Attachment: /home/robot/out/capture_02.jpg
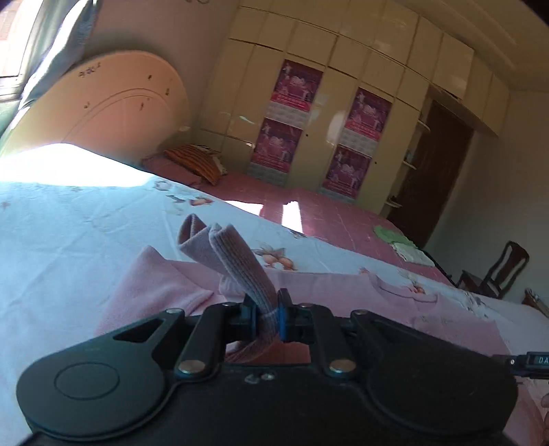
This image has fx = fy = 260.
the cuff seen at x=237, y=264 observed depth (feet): 0.4
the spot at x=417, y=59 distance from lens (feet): 6.0
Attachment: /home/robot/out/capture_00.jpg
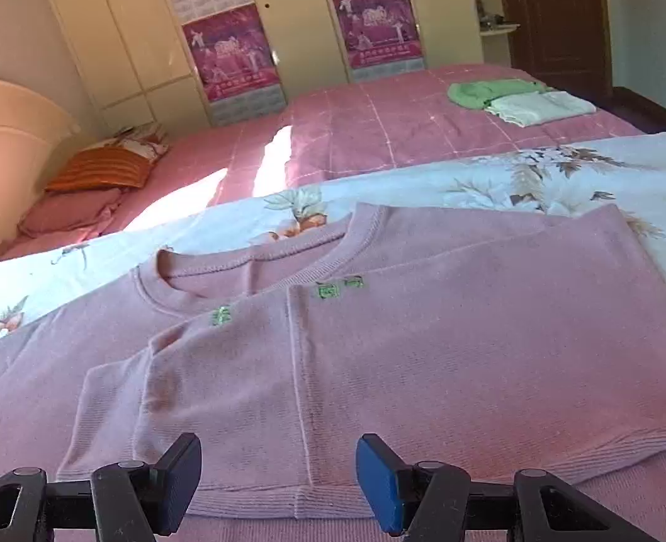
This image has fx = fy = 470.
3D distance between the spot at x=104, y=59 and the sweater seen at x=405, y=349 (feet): 8.2
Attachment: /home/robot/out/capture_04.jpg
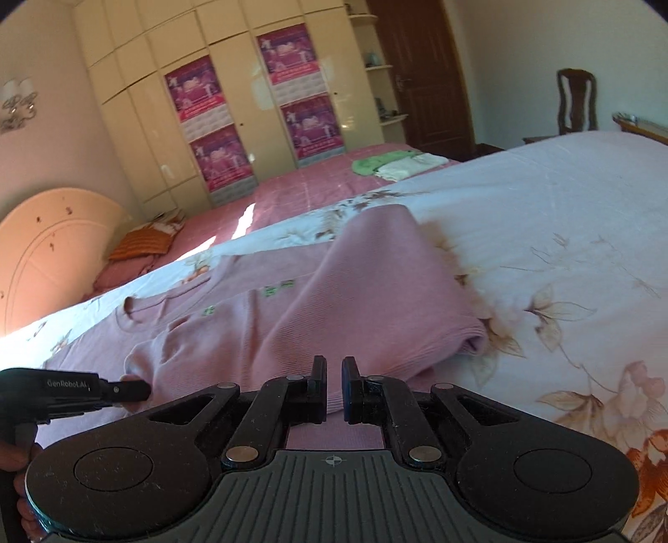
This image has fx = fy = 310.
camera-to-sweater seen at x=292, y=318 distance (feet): 0.7
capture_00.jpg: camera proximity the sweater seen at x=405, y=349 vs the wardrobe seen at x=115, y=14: sweater
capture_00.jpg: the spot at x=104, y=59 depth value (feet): 6.8
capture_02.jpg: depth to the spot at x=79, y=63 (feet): 1.9
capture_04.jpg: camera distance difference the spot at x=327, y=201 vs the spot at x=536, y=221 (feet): 3.0
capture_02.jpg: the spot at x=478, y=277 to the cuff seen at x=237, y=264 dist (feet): 10.5
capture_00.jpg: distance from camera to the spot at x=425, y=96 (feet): 4.9
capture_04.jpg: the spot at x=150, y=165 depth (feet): 6.6
